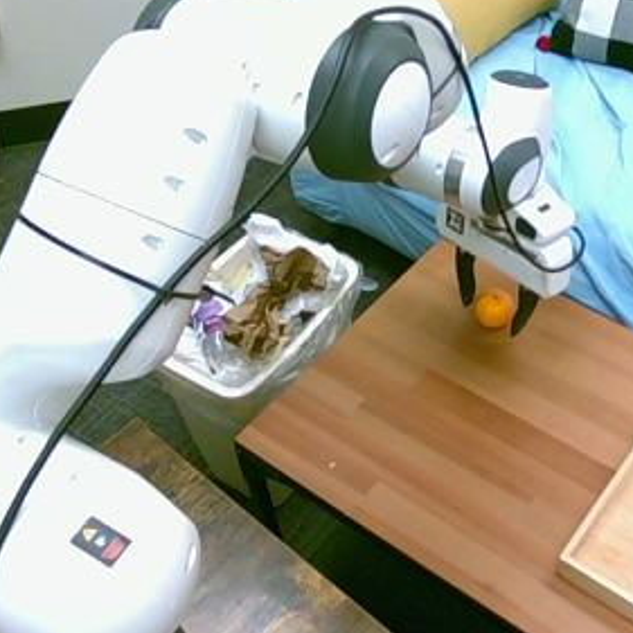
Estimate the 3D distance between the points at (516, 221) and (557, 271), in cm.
7.9
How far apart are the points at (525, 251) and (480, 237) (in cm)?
7.3
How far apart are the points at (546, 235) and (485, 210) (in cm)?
11.7
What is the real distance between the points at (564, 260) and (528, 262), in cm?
4.5
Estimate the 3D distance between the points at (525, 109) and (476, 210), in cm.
12.3
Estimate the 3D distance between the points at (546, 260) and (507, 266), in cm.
7.7
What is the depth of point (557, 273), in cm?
108.6
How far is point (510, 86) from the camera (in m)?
0.98
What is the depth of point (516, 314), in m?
1.18
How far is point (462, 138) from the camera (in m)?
0.96
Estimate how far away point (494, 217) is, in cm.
97.6
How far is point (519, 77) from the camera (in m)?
1.00
